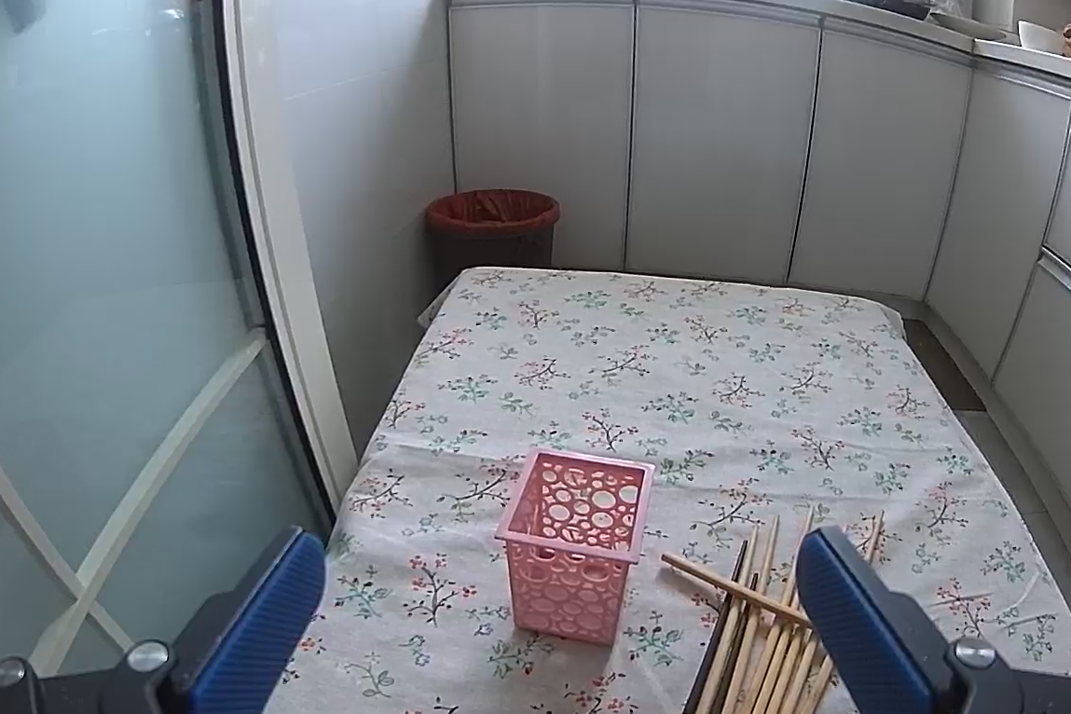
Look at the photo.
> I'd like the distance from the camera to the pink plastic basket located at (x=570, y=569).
30.0 cm
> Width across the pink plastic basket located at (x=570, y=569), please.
7.5 cm
